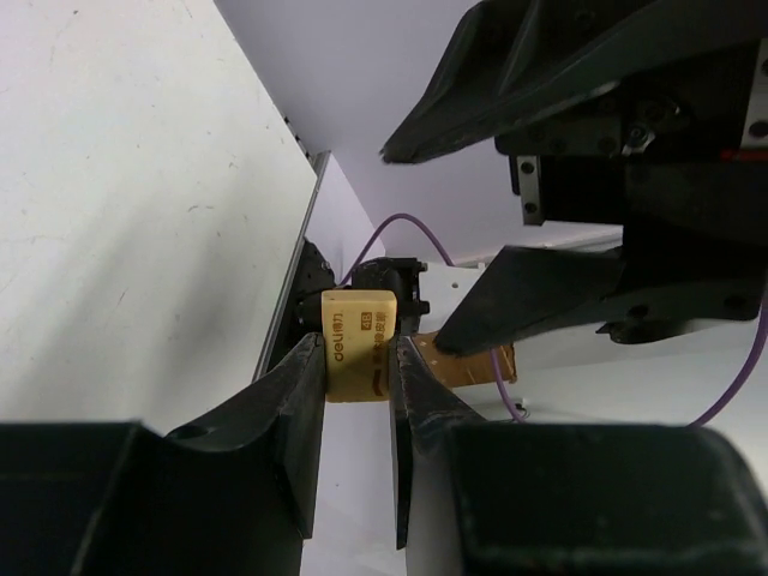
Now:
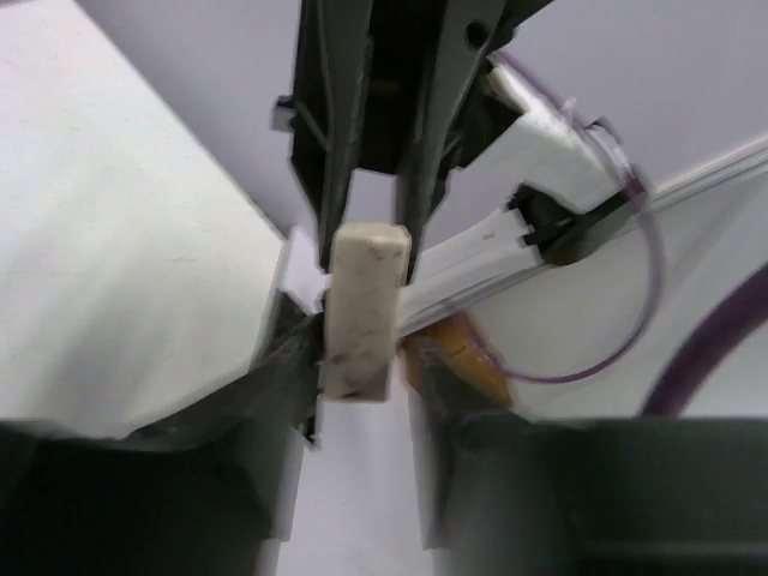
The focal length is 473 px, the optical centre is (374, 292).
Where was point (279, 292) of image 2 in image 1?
[302, 242]
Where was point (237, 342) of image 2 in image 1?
[249, 311]
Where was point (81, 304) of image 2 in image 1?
[70, 280]
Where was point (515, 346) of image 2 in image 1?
hidden
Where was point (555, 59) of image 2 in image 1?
hidden
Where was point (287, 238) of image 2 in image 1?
[316, 170]
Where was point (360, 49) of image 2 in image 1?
moved
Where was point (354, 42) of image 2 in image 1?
moved
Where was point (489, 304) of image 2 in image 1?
hidden
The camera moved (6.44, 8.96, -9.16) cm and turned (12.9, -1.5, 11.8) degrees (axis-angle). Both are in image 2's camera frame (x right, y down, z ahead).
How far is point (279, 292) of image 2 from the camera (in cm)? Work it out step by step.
Match in image 1: (302, 242)
Lens distortion: small
With the camera's turn undone = (302, 242) rotated by (-12.9, 1.5, -11.8) degrees = (317, 363)
Parallax in y = 363 - 292 = 71 px
Pixels from centre = 363 - 292 = 71 px
Depth = (focal length * move down - pixels from centre * move ahead) / parallax = (473 * 8.96 - 71 * (-9.16)) / 71 = (4238.08 - (-650.36)) / 71 = 4888.44 / 71 = 68.9 cm
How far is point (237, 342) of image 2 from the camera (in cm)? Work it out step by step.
Match in image 1: (249, 311)
Lens distortion: small
With the camera's turn undone = (249, 311) rotated by (-12.9, 1.5, -11.8) degrees = (275, 445)
Parallax in y = 445 - 342 = 103 px
Pixels from centre = 445 - 292 = 153 px
Depth = (focal length * move down - pixels from centre * move ahead) / parallax = (473 * 8.96 - 153 * (-9.16)) / 103 = (4238.08 - (-1401.48)) / 103 = 5639.56 / 103 = 54.8 cm
